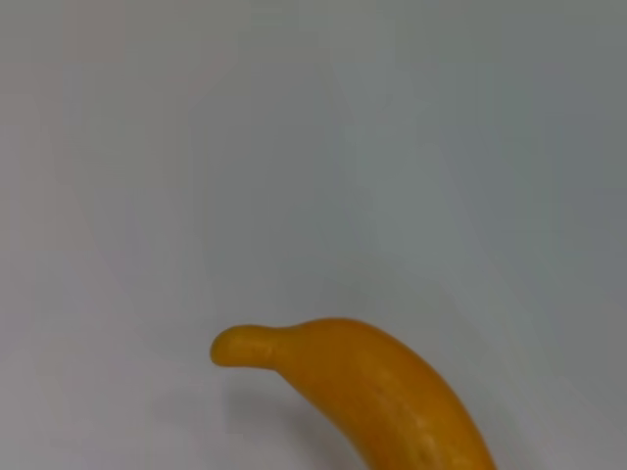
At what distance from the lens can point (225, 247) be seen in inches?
11.52

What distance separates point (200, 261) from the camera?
291 mm
